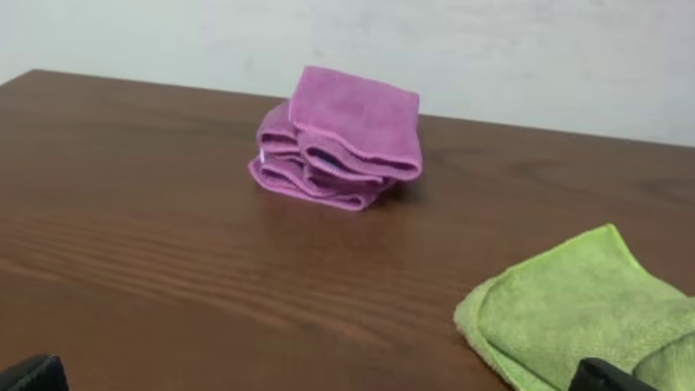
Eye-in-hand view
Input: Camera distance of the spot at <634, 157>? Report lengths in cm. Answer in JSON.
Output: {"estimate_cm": 56.1}
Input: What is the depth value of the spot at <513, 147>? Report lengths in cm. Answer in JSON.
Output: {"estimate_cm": 56.7}
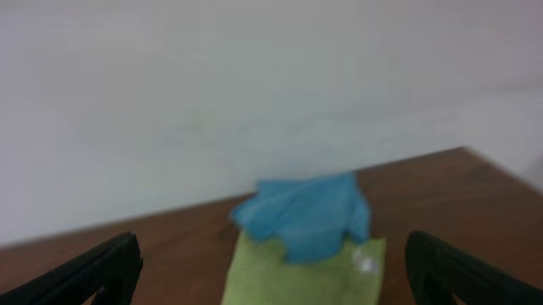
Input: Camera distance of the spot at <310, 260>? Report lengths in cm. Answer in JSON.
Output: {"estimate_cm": 37.7}
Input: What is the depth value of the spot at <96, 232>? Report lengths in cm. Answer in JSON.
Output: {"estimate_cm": 48.8}
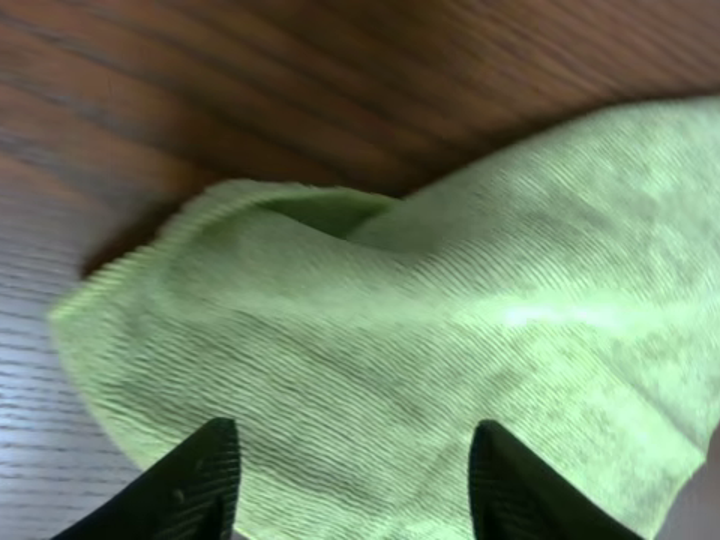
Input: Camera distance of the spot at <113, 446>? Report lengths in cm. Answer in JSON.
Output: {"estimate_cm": 15.3}
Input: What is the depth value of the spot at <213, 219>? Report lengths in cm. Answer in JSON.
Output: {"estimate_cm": 13.6}
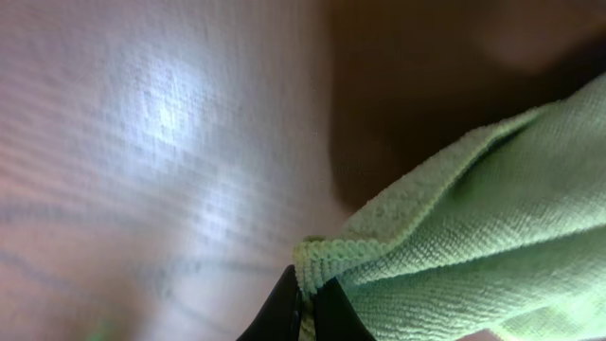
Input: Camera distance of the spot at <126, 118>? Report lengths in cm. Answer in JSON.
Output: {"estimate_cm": 12.2}
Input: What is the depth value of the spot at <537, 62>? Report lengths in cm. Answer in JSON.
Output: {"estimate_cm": 11.8}
